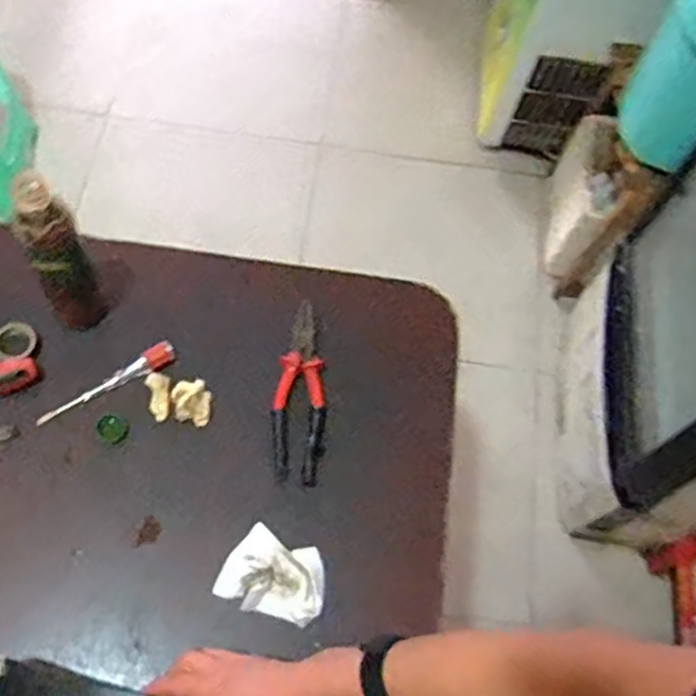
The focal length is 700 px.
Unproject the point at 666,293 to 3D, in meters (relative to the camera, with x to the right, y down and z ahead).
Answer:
(0.594, -0.097, 1.427)

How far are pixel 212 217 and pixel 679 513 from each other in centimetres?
123.1

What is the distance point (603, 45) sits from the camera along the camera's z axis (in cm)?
164.2

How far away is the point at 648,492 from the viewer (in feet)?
4.261

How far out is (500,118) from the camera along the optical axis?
1.841m

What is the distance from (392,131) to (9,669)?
5.543ft

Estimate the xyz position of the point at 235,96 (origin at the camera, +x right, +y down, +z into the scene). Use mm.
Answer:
(-315, -689, 1986)

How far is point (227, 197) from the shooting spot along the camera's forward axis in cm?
179.8

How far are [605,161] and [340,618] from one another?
4.604ft

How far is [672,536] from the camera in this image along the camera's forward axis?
1384 millimetres

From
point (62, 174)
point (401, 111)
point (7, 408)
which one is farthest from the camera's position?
point (401, 111)

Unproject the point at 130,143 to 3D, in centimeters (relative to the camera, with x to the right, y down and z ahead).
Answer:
(-54.8, -51.2, 176.2)

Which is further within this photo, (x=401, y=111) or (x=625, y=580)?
(x=401, y=111)

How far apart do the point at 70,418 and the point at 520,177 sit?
1.469 meters

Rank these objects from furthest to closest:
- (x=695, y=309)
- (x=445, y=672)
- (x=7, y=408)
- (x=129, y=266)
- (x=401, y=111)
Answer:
(x=401, y=111) → (x=695, y=309) → (x=129, y=266) → (x=7, y=408) → (x=445, y=672)

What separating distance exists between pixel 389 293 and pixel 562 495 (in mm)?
867

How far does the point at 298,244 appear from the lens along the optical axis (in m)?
1.844

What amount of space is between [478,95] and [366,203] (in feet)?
1.235

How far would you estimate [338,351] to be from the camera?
0.787 metres

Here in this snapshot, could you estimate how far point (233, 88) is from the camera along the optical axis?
197.9 cm

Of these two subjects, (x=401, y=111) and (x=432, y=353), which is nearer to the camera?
(x=432, y=353)

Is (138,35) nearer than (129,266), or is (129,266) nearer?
(129,266)

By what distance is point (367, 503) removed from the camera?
73.2 cm
